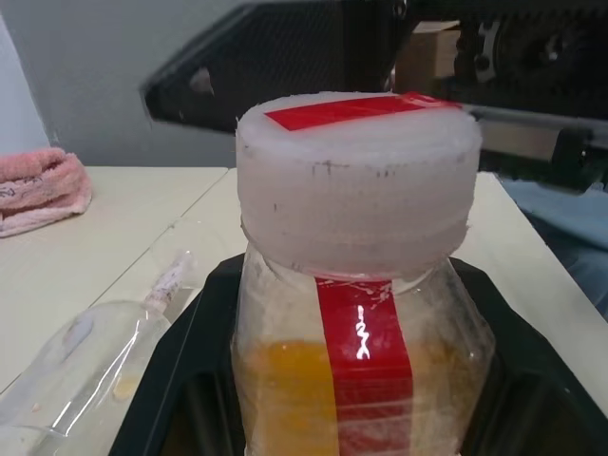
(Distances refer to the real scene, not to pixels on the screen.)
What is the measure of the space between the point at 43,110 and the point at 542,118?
826mm

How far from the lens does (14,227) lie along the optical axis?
16.79 inches

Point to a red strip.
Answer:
(361, 343)

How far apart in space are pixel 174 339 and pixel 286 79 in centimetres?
6.2

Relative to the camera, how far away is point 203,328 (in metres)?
0.06

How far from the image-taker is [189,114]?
8.0 centimetres

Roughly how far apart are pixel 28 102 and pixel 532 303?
0.83m

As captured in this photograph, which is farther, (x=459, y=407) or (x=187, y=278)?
(x=187, y=278)

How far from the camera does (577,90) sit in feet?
0.27

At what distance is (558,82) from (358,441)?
8.6 cm

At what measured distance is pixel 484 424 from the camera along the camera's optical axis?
0.06 meters

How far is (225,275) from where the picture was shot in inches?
2.90

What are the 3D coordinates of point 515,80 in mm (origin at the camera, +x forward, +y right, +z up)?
(88, 49, 35)

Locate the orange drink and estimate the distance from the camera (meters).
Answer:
(286,381), 0.057 meters

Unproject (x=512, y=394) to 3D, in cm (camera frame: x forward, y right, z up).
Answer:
(5.9, 3.2, -2.6)

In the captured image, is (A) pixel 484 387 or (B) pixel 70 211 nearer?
(A) pixel 484 387

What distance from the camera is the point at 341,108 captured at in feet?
0.21

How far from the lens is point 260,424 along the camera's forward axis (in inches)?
2.43

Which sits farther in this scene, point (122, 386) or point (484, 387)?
point (122, 386)
